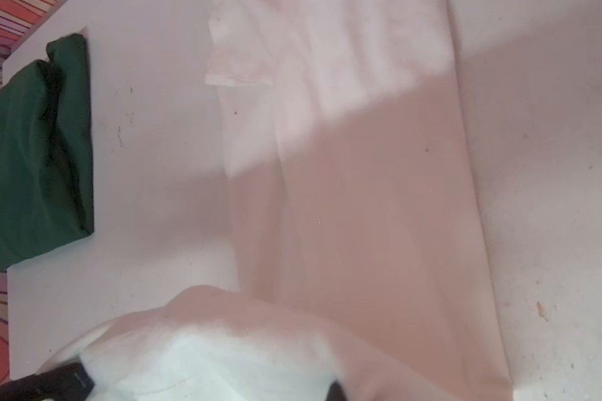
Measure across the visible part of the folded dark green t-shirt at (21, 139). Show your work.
Physical size ≈ 21.3 cm
Endpoints: (19, 71), (26, 258)
Size in pixels = √((26 − 19)² + (258 − 71)²) = 187 px
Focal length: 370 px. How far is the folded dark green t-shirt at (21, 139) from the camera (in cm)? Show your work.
Depth = focal length × physical size / size in pixels = 370 × 21.3 / 187 = 42.1 cm
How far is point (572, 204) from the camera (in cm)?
19.4
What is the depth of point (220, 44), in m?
0.338
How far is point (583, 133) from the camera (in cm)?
19.3
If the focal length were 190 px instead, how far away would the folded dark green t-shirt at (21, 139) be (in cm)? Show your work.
Depth = focal length × physical size / size in pixels = 190 × 21.3 / 187 = 21.6 cm
